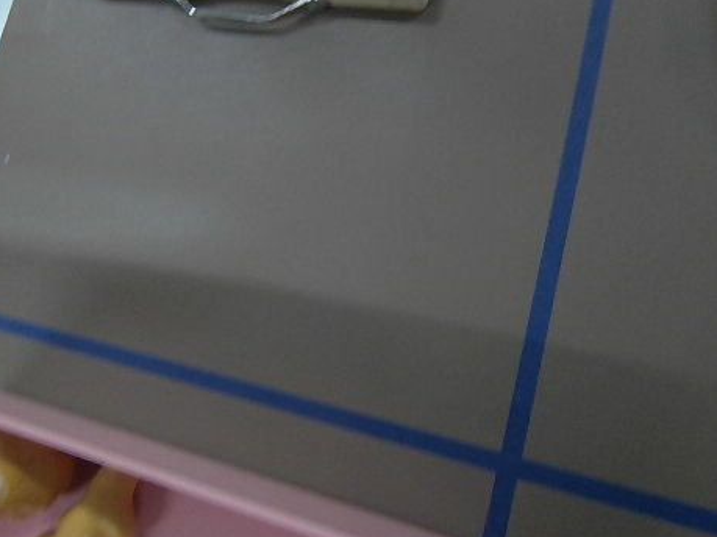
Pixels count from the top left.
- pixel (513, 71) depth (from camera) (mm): 384
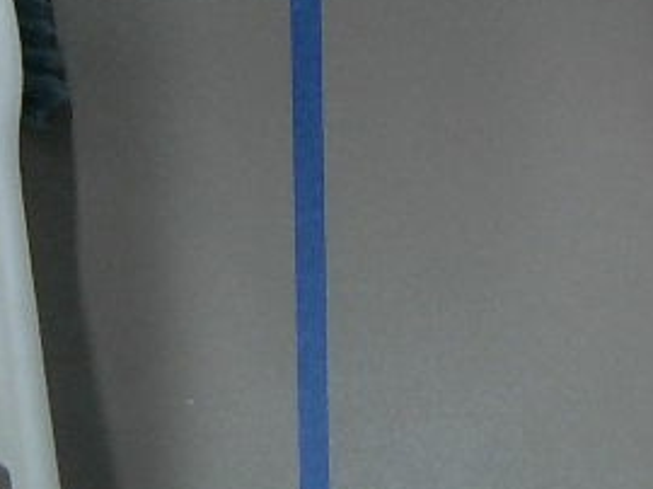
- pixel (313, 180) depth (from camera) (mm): 372
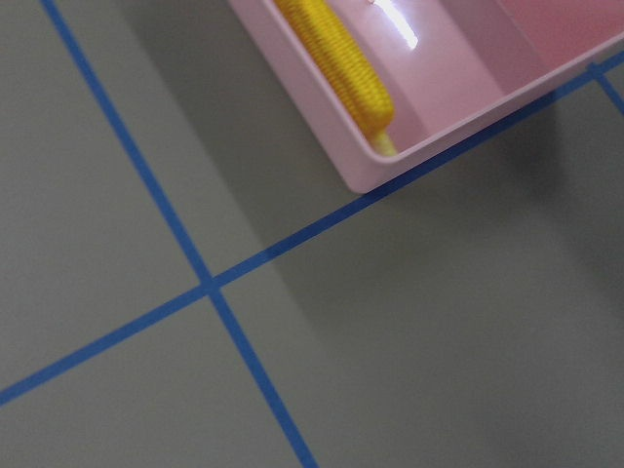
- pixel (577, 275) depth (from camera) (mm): 375
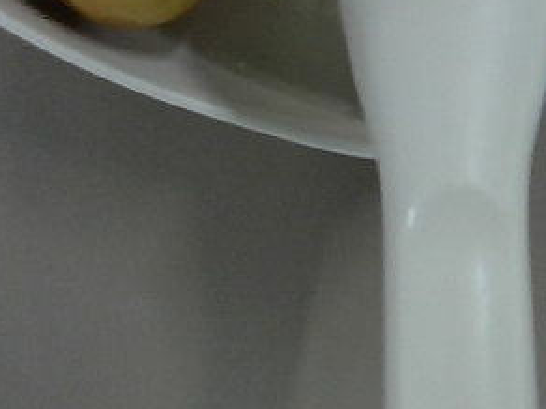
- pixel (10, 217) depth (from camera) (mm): 264
